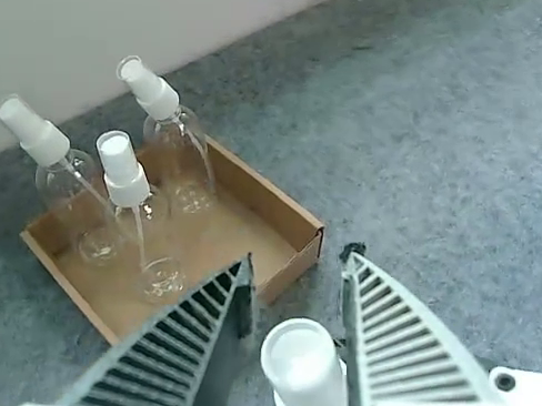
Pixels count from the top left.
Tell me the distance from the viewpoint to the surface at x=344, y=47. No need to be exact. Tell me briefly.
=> Somewhere near 543 millimetres.
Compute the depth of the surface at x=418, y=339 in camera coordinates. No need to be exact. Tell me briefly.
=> I'd say 95 millimetres.
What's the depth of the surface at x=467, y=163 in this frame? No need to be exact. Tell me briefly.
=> That's 437 millimetres.
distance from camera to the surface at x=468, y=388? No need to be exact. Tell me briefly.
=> Looks like 83 millimetres.
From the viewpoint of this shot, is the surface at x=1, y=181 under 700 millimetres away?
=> yep
